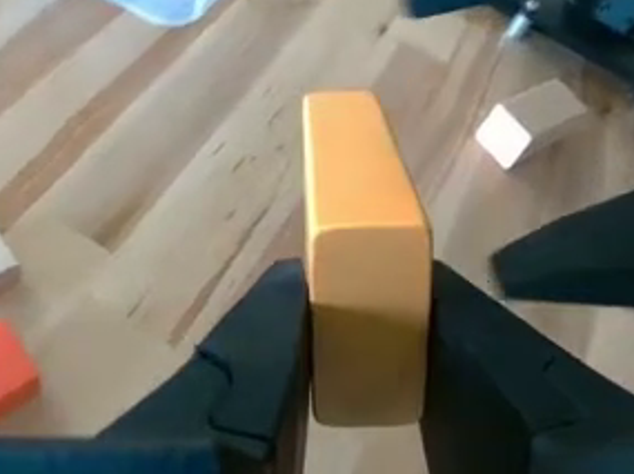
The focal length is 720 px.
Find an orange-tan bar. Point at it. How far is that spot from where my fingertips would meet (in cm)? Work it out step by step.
Where the fingertips would meet: pixel (363, 299), depth ~ 11.0 cm
Orange-tan bar: pixel (363, 245), depth ~ 8.8 cm
Ahead = object depth - fingertip depth = 8.8 - 11.0 = -2.2 cm
Right of the fingertips ~ -0.2 cm
Down from the fingertips ~ -1.0 cm
Total distance = sqrt(ahead**2 + right**2 + down**2) = sqrt((-2.2)**2 + (-0.2)**2 + (-1.0)**2) = 2.4 cm
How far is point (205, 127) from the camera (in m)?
0.383
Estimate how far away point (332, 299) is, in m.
0.090
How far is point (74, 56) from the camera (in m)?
0.387
